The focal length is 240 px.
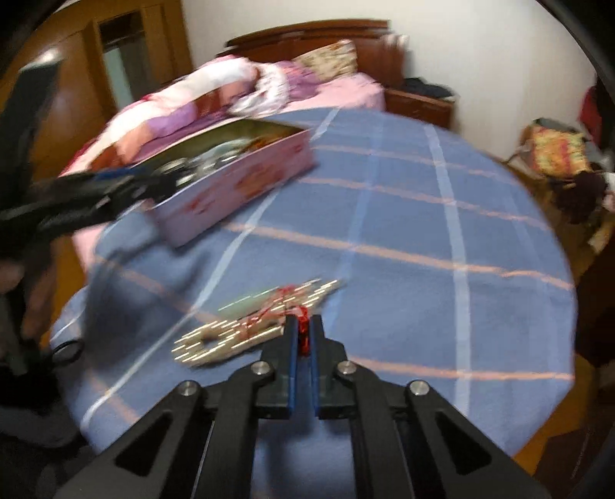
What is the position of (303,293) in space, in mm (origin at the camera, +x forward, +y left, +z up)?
(148, -2, -19)

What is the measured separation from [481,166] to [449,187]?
4.18 inches

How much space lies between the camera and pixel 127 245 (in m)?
0.20

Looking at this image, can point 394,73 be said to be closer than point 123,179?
No

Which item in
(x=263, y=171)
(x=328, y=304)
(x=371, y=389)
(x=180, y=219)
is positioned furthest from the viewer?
(x=263, y=171)

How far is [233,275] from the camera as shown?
0.569ft

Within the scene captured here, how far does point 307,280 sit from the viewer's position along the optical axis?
165mm

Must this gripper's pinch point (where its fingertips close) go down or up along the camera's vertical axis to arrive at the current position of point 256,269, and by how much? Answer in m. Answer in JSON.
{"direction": "up", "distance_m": 0.031}

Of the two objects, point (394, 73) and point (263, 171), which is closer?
point (263, 171)

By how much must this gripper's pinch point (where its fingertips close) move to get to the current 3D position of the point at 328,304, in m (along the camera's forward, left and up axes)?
(0.020, -0.017, 0.009)

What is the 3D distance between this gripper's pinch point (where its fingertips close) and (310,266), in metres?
0.06

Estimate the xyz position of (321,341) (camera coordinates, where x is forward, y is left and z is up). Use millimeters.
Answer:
(97, -9, -34)

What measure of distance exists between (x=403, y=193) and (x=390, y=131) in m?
0.18

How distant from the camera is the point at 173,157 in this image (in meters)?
0.27

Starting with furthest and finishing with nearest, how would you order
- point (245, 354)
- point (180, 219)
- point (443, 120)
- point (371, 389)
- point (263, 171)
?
point (443, 120) > point (263, 171) > point (180, 219) > point (245, 354) > point (371, 389)

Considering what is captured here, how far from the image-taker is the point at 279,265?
0.18 meters

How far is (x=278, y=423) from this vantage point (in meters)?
0.10

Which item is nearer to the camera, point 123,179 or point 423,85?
point 123,179

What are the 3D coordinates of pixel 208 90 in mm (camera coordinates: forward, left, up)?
(790, 410, 776)

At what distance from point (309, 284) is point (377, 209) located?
10.4 cm

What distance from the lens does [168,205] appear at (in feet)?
0.54

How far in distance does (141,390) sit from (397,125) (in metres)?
0.48

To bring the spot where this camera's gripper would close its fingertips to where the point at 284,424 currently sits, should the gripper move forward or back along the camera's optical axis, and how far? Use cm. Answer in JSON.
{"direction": "back", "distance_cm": 3.0}

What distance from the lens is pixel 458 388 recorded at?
0.316 feet

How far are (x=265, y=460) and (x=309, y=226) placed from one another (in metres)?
0.17

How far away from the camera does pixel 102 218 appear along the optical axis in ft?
0.28

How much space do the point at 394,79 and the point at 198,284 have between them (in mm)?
1915
